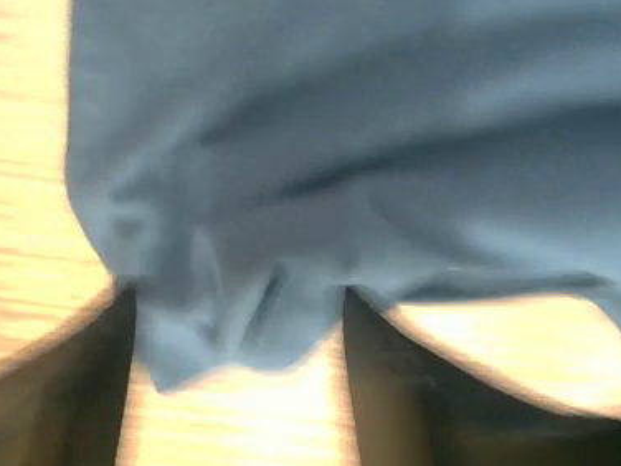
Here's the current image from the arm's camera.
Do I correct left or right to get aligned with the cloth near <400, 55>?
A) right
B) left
A) right
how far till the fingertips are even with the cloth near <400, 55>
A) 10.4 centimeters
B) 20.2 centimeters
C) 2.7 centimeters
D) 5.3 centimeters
D) 5.3 centimeters
